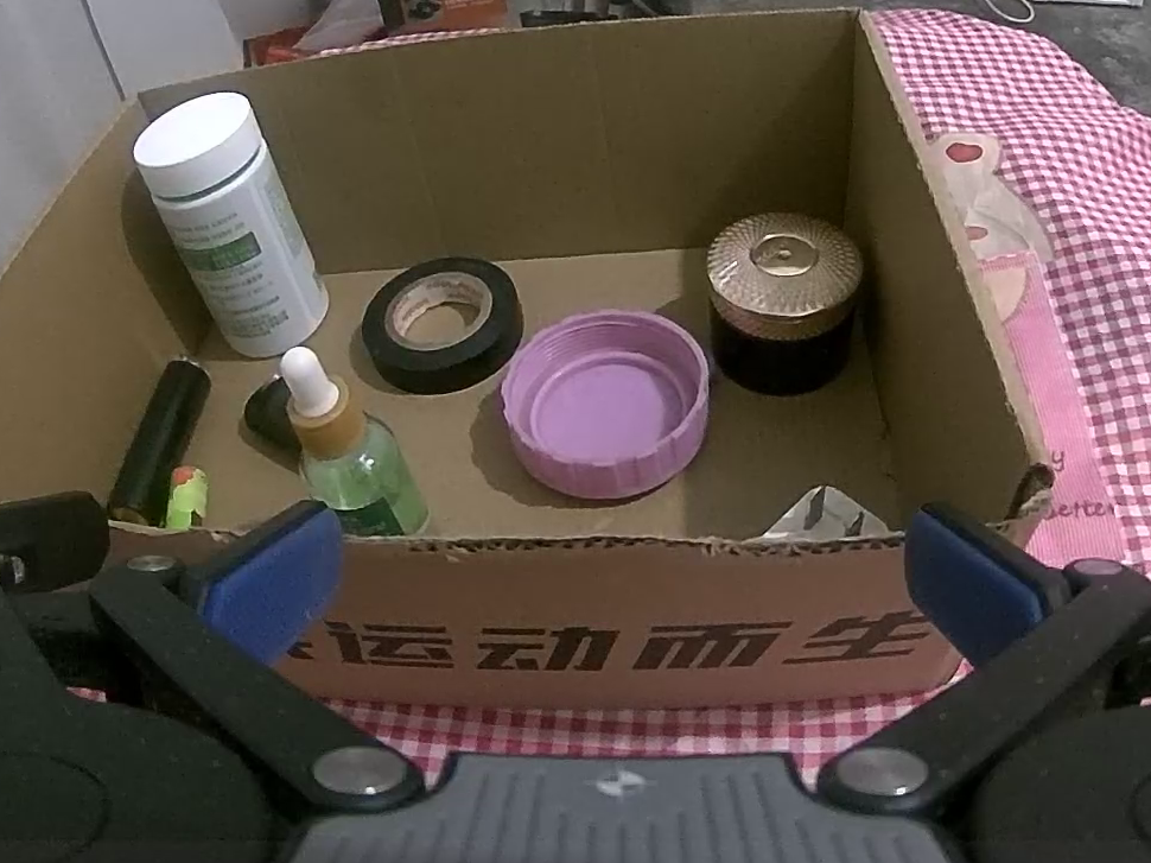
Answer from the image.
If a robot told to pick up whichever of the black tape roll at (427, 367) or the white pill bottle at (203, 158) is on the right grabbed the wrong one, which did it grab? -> The white pill bottle.
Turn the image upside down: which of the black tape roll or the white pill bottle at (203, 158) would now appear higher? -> The black tape roll.
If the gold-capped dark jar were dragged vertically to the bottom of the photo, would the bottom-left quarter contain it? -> No.
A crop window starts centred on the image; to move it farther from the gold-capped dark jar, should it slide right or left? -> Left.
